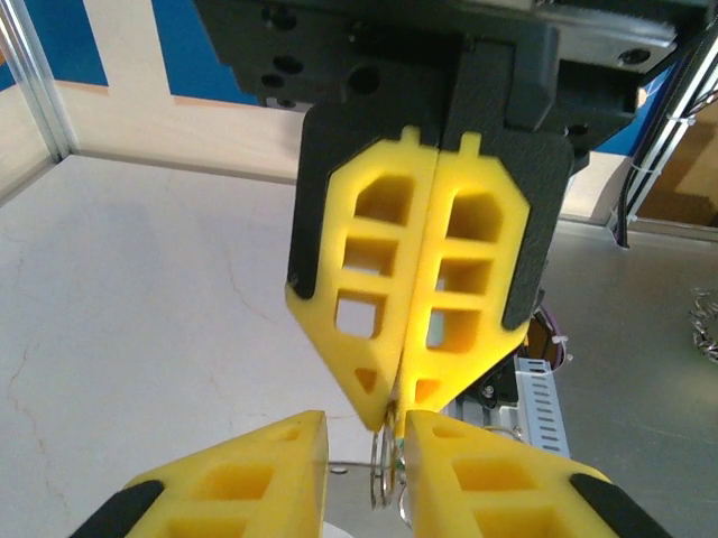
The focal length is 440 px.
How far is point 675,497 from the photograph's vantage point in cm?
42.9

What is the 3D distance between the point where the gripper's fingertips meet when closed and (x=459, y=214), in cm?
5.0

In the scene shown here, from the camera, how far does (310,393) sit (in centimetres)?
48.8

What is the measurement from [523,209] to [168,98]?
2.658 feet

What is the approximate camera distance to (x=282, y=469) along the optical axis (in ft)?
0.225

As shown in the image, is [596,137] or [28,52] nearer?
[596,137]

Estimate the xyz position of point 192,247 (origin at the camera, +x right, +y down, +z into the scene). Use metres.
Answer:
(-0.249, -0.032, 0.655)

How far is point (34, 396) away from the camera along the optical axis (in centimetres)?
46.4

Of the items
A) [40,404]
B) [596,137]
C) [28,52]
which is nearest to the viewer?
[596,137]

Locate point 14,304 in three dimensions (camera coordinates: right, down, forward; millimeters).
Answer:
(-438, 46, 553)

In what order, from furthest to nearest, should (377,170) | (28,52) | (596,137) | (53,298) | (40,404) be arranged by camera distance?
1. (28,52)
2. (53,298)
3. (40,404)
4. (596,137)
5. (377,170)

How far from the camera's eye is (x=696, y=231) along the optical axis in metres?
0.762

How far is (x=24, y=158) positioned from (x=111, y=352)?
497 mm

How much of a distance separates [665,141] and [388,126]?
0.733 m

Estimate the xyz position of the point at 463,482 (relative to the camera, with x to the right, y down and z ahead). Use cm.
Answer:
(1.7, 3.5, 7.1)

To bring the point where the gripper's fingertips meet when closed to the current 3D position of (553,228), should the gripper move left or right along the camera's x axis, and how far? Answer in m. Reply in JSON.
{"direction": "right", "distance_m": 0.036}

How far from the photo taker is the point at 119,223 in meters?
0.684

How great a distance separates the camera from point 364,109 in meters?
0.083

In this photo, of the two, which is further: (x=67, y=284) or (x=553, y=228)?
(x=67, y=284)

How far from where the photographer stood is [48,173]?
77.7cm

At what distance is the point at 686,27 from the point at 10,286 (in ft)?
2.360

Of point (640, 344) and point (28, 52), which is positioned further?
point (28, 52)

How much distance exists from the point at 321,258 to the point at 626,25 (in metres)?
0.076

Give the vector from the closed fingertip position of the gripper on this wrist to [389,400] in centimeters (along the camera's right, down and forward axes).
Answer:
(0.5, -0.7, 0.0)

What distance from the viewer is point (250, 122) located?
76.1cm

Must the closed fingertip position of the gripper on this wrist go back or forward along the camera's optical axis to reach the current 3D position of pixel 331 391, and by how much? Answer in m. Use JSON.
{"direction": "forward", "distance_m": 0.398}

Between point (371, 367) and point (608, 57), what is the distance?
0.272 ft
